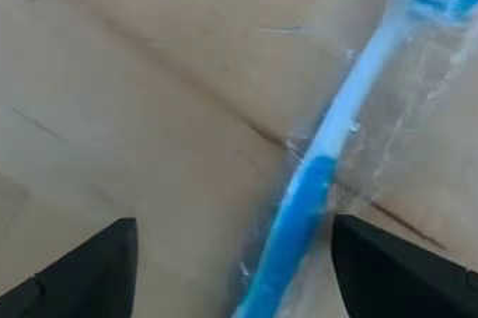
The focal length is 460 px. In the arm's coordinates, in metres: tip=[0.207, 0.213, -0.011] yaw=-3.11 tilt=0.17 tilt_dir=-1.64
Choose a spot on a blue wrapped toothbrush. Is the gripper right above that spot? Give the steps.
Blue wrapped toothbrush: at (316, 188)
Where the gripper would land: (244, 240)
Offset right in the picture ≈ 0.015 m
Offset up in the picture ≈ 0.015 m
Picture right, in the arm's axes = (cos(yaw), sin(yaw)) = (cos(-3.11), sin(-3.11)) = (-1.000, -0.032)
Picture up, in the arm's axes = (-sin(yaw), cos(yaw)) = (0.032, -1.000)
Move = offset right · picture right + offset up · picture up = 0.015 · (-1.000, -0.032) + 0.015 · (0.032, -1.000) = (-0.015, -0.015) m
Goal = tip + move = (0.207, 0.213) + (-0.015, -0.015) = (0.192, 0.198) m
Distance to move = √((-0.015)² + (-0.015)²) = 0.021 m
Lined up (within 0.02 m)? 0.021 ≥ 0.02, so no
